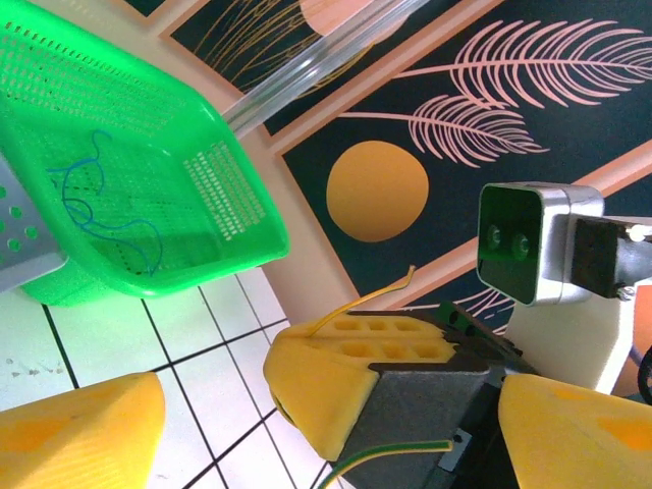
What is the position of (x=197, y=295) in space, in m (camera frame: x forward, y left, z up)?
(0.485, 0.153, -0.059)

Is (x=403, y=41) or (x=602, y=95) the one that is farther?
(x=403, y=41)

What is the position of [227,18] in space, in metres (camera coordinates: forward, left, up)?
(0.562, 0.135, 0.320)

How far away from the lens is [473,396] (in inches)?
4.97

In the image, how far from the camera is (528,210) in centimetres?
13.9

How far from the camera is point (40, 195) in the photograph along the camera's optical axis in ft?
0.777

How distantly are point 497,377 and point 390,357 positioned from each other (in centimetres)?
3.5

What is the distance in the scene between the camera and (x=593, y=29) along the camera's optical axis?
1.984 feet

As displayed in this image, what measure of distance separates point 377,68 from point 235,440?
24.38 inches

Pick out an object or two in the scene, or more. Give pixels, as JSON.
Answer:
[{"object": "blue wire", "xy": [91, 213]}]

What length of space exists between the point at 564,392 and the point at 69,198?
422 millimetres

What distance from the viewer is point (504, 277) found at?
155mm

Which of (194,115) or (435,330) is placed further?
(194,115)

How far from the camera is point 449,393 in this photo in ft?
0.409

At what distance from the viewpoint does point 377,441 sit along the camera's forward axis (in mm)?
125

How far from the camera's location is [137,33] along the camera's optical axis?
511mm

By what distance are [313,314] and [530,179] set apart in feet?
1.394

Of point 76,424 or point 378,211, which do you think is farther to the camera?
point 378,211
